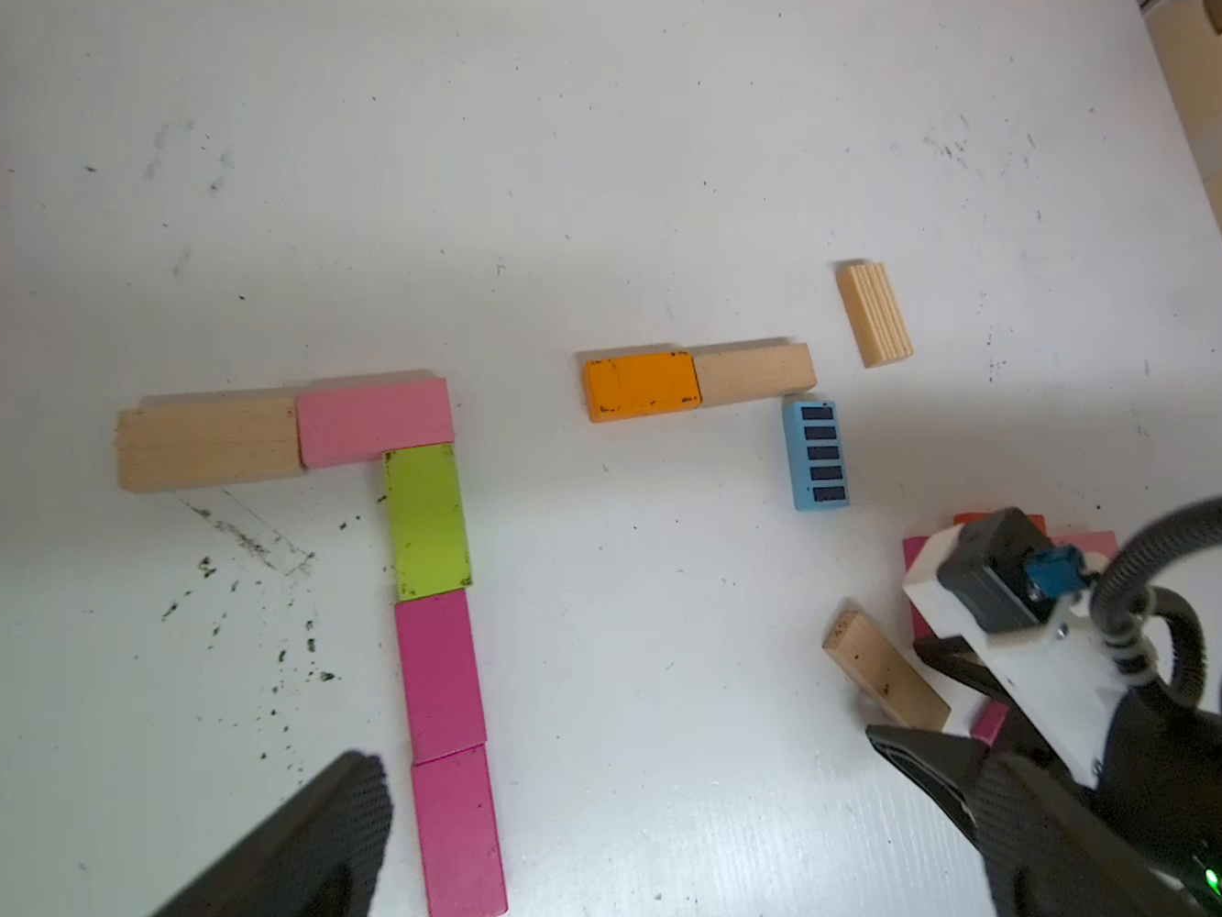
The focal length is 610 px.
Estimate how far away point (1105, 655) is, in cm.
21.7
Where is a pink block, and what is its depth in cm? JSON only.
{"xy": [375, 424], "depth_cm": 26.3}
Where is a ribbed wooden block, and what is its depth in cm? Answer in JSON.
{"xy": [875, 314], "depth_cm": 37.7}
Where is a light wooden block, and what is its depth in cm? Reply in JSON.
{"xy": [751, 373], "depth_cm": 33.7}
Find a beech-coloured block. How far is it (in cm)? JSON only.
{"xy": [210, 442], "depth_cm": 24.1}
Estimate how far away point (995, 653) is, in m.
0.238
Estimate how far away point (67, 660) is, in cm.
22.2
